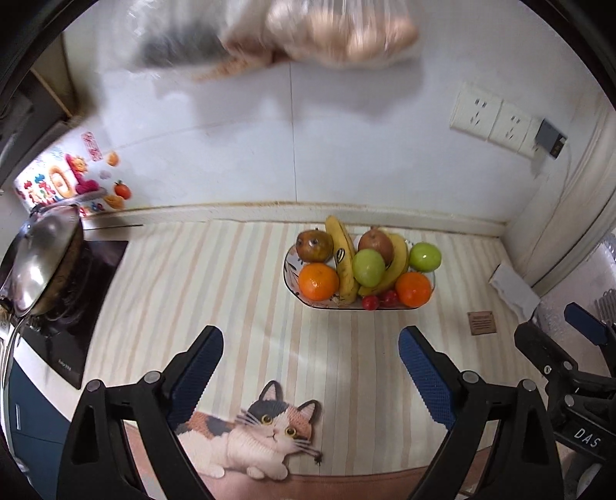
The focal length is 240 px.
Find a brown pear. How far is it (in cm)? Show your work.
Location: (314, 245)
Opposite edges: (295, 246), (333, 246)
Apparent size = 333 - 295 = 38 px
Real size: about 6.6 cm
Depth = focal length * real size / apparent size = 240 * 6.6 / 38 = 41.7 cm
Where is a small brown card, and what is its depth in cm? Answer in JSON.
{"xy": [481, 322], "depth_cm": 36.8}
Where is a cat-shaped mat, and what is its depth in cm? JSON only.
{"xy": [253, 434], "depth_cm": 27.2}
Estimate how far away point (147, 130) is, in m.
0.319
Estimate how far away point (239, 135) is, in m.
0.354
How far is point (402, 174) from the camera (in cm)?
40.6
